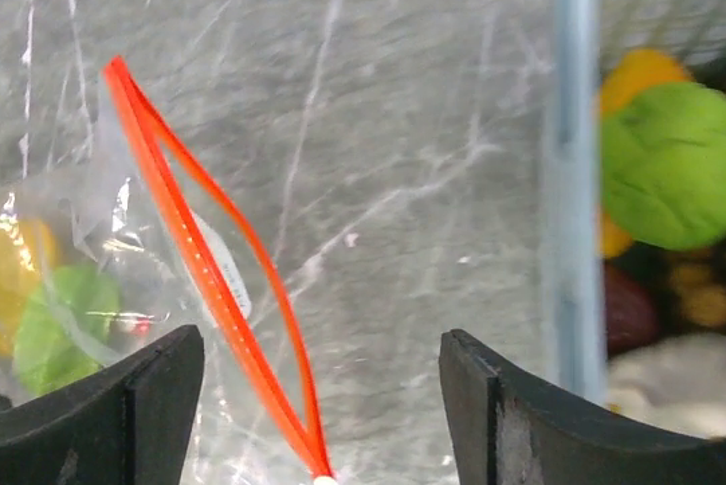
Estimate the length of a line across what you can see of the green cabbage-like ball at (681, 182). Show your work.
Real size ≈ 8.0 cm
Opposite edges: (681, 82), (681, 249)
Size in the image = 249 - 82 = 167 px
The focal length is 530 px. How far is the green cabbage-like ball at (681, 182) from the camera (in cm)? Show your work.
Depth = focal length · real size / size in the image = 530 · 8.0 / 167 = 25.4 cm
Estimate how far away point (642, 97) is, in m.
0.255
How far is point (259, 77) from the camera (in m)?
0.385
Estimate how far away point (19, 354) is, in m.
0.343
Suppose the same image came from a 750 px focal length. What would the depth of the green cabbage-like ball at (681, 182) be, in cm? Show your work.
Depth = focal length · real size / size in the image = 750 · 8.0 / 167 = 35.9 cm
